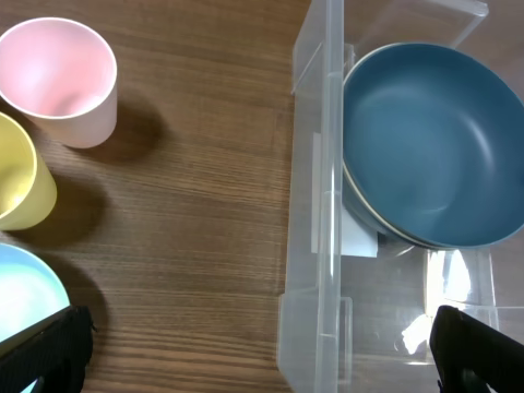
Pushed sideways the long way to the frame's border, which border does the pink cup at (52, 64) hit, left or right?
Right.
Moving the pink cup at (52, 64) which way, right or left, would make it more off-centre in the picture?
Left.
